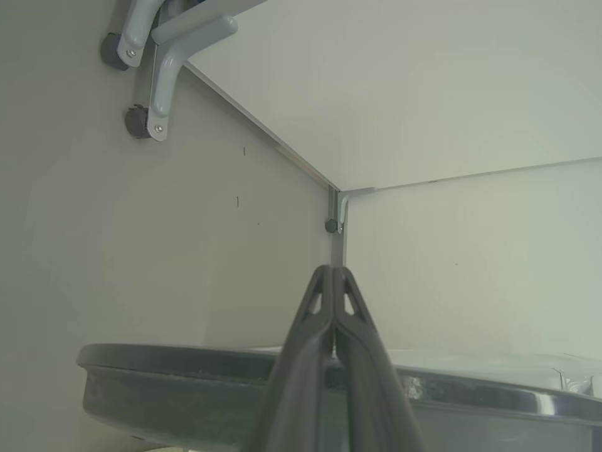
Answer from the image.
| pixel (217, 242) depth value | 0.80 m. |
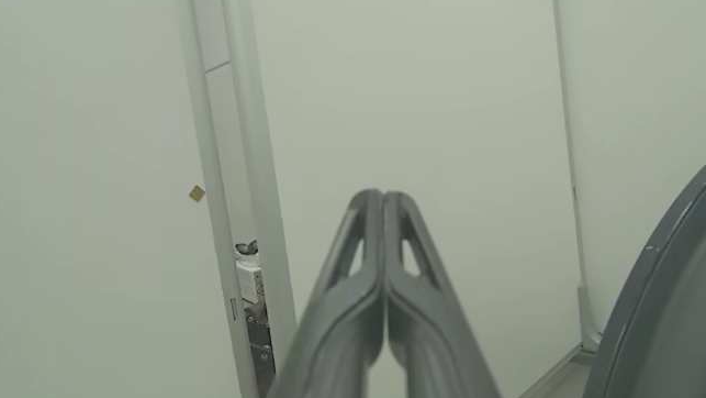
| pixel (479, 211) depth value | 1.01 m. |
